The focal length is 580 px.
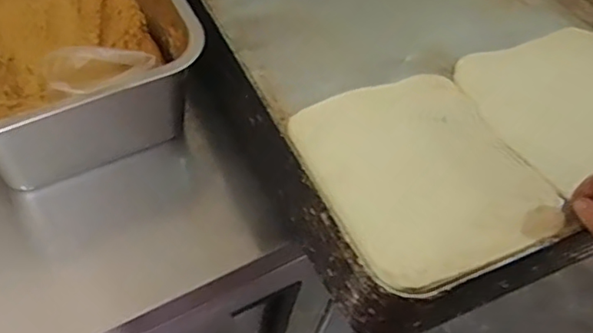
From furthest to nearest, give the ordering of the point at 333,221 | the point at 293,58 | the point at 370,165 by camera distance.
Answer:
the point at 293,58, the point at 370,165, the point at 333,221

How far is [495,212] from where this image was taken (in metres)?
0.56

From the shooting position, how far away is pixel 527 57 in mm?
657

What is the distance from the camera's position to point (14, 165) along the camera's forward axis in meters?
0.57

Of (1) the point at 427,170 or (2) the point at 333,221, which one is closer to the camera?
(2) the point at 333,221

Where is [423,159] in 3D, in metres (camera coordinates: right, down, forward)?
(0.114, -0.008, 0.578)

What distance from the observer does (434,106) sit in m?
0.61

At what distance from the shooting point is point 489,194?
0.57 m

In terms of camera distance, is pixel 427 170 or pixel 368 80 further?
pixel 368 80

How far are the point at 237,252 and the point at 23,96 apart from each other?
0.32m

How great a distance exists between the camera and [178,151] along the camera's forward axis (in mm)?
692

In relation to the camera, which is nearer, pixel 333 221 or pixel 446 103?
pixel 333 221

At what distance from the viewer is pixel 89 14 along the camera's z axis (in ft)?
2.30

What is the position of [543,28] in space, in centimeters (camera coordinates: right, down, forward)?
(27.4, -16.0, 71.5)

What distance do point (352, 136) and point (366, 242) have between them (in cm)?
10.6

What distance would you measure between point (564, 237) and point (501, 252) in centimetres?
4.6

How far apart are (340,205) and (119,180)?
276 millimetres

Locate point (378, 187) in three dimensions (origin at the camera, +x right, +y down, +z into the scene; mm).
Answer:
(70, 17, 549)

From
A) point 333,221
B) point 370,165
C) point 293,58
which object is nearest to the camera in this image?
point 333,221

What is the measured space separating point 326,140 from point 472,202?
0.14 metres

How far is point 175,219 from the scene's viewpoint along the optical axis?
28.01 inches

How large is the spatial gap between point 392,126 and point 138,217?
1.036 ft

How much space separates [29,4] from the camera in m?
0.69
